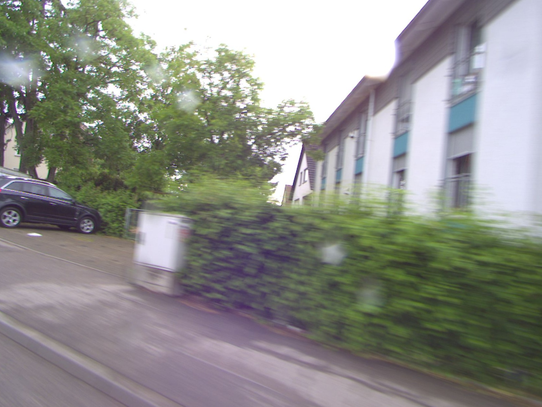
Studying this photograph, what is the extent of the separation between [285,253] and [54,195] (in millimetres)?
12671

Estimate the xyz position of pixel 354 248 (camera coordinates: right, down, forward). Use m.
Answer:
(1.03, 0.54, 4.17)

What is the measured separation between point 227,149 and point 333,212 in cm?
1222

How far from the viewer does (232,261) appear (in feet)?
16.4

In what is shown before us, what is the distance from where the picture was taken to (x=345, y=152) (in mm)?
17465

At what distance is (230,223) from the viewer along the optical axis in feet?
16.4

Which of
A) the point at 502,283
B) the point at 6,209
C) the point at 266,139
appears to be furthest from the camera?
the point at 266,139

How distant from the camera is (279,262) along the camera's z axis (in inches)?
186

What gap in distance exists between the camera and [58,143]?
1713 cm

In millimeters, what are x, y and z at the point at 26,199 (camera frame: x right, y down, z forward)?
(-8401, -138, 11129)

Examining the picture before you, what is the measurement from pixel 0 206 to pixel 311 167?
24697 millimetres

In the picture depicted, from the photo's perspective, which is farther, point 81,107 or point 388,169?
point 81,107

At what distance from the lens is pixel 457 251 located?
151 inches

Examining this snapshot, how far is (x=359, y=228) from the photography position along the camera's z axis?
4.15m

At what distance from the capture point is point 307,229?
466 centimetres

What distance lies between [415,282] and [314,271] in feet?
3.93

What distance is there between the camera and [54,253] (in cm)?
765

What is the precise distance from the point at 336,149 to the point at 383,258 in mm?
15751

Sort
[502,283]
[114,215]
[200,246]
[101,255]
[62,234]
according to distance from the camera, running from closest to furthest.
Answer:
[502,283] < [200,246] < [101,255] < [62,234] < [114,215]

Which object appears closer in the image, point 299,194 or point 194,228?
point 194,228

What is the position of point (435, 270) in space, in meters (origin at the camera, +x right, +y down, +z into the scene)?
(1.86, 0.74, 3.86)

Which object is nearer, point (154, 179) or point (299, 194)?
point (154, 179)

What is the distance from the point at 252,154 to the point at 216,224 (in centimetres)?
1261
